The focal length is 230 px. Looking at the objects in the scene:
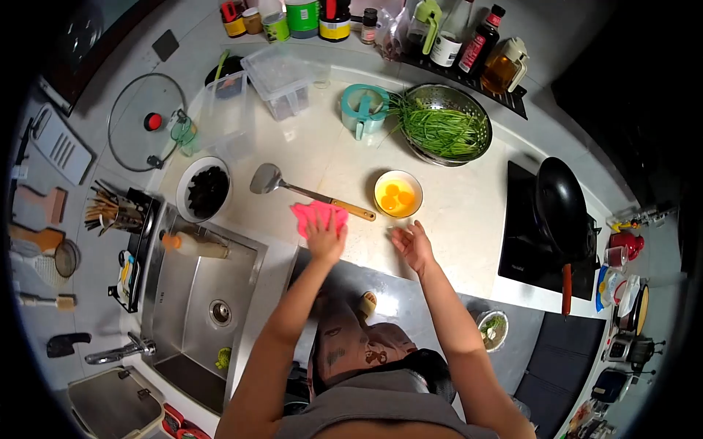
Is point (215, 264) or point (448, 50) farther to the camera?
point (215, 264)

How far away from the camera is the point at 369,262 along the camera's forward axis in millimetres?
582

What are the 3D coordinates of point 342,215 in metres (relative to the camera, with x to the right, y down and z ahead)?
(-0.024, -0.016, 0.590)

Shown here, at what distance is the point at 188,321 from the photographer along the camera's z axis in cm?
68.1

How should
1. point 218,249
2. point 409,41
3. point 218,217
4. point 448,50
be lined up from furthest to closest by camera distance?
point 218,249
point 218,217
point 409,41
point 448,50

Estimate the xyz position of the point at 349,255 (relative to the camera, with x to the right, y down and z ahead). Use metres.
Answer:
(-0.006, 0.091, 0.594)

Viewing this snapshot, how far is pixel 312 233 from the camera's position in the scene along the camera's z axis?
579mm

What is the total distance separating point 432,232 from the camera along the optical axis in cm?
60.9

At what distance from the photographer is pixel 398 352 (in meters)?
0.458

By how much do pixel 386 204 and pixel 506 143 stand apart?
58.8 cm

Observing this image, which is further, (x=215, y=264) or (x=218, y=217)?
(x=215, y=264)

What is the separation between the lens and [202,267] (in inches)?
30.08

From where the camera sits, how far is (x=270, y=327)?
0.355m

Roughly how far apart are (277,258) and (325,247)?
0.470ft

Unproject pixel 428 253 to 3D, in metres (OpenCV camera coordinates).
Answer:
(0.168, 0.070, 0.473)

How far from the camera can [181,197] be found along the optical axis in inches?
21.15

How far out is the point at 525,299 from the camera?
57.2 cm

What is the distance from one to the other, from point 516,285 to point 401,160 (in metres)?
0.569

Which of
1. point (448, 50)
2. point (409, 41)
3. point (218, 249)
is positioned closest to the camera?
point (448, 50)

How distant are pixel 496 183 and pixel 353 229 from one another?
0.522m

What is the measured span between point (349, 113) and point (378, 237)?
363 millimetres

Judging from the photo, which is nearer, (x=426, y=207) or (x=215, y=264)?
(x=426, y=207)

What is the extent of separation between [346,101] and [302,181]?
273 millimetres
